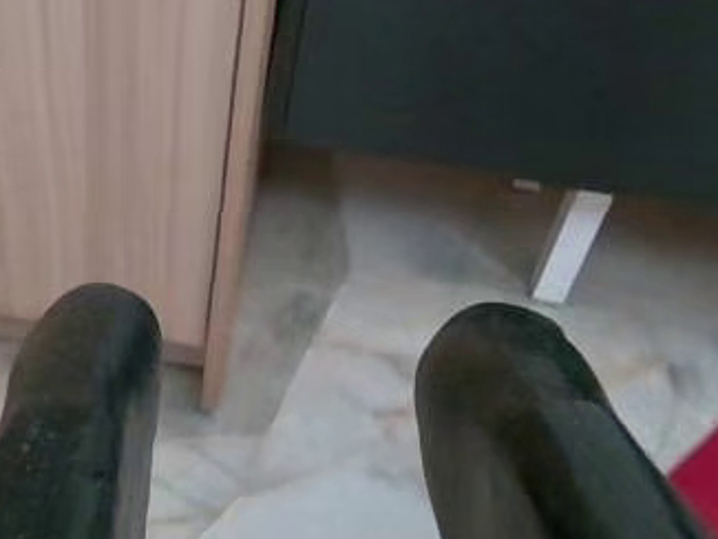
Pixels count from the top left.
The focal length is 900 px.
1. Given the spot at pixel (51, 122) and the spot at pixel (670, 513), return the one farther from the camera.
The spot at pixel (51, 122), I'd say.
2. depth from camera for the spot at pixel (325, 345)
I'd estimate 96.1 cm.
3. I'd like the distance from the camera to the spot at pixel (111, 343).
It's roughly 8.8 cm from the lens.
